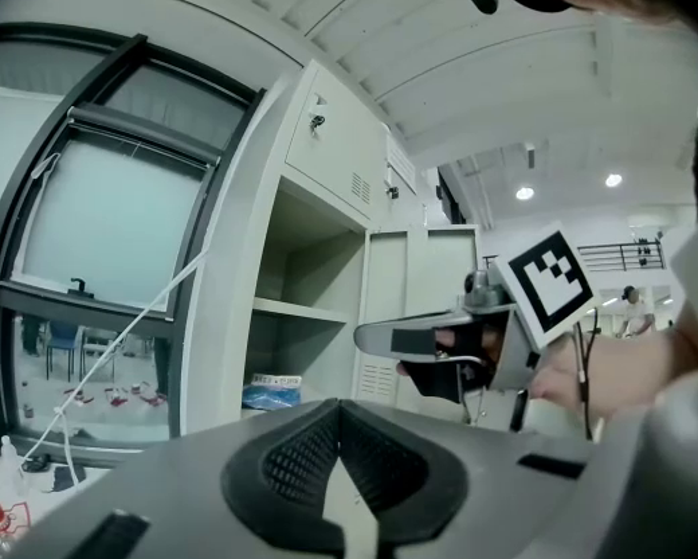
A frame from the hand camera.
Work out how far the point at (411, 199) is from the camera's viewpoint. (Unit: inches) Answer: I'd say 28.9 inches.
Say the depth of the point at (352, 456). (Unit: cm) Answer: 8.3 centimeters or so.
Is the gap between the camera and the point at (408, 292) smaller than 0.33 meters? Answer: No.
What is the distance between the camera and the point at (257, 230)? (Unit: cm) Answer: The point at (257, 230) sits about 28.4 centimeters away.
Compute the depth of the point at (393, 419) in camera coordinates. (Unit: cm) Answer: It's about 7.6 centimeters away.
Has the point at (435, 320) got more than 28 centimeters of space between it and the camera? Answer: No.
